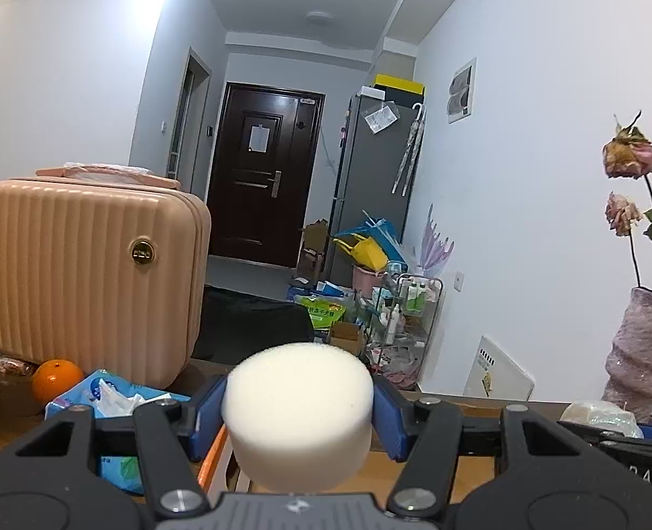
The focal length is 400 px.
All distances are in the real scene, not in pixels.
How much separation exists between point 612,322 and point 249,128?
13.990ft

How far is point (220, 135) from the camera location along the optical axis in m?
4.36

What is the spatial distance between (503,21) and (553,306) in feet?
4.51

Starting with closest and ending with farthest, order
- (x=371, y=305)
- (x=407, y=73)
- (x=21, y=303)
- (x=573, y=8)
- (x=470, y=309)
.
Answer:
(x=21, y=303) < (x=573, y=8) < (x=470, y=309) < (x=371, y=305) < (x=407, y=73)

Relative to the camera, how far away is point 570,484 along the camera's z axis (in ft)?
0.18

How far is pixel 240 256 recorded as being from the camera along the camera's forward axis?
464.9 centimetres

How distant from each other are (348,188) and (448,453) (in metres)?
2.89

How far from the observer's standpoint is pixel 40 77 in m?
2.11

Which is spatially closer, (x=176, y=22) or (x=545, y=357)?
(x=545, y=357)

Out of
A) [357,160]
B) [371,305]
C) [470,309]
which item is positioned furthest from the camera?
[357,160]

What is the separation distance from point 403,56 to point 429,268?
2.20 meters

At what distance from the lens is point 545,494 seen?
54 mm

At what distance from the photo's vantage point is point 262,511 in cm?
5.4

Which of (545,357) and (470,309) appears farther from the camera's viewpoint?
(470,309)

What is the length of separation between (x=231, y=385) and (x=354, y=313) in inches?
100.02

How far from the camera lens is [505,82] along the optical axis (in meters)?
1.51

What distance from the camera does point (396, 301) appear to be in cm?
201.7

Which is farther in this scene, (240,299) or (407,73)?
(407,73)

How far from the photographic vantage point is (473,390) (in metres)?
1.40

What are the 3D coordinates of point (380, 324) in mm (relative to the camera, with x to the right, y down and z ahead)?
(295, 320, 2152)

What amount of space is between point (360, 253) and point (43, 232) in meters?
2.34

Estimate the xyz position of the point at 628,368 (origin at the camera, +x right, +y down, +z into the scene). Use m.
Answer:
(0.459, 0.146, 0.460)

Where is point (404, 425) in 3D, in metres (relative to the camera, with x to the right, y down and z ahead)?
(0.021, 0.043, 0.100)
